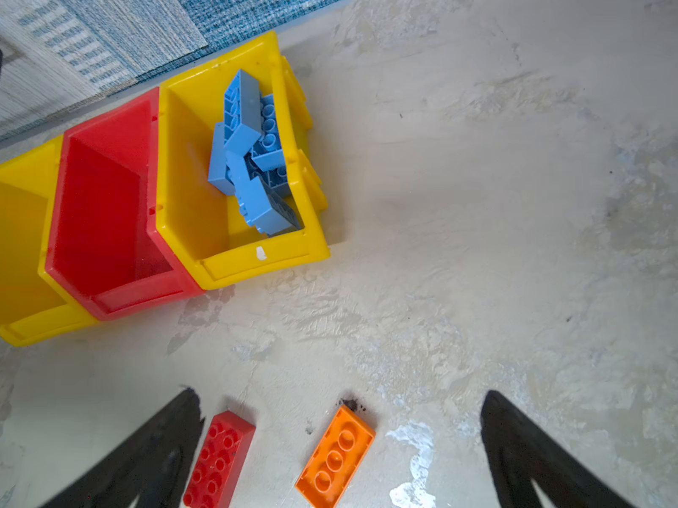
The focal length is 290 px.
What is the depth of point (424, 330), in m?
0.23
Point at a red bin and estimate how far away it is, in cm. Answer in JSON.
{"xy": [112, 261], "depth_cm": 29.9}
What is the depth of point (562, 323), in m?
0.21
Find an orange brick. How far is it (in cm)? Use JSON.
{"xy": [349, 436], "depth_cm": 21.8}
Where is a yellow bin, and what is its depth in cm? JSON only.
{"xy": [191, 103], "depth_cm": 27.9}
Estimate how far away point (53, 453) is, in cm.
30.0
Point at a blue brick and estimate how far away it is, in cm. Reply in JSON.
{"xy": [242, 98], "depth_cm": 24.5}
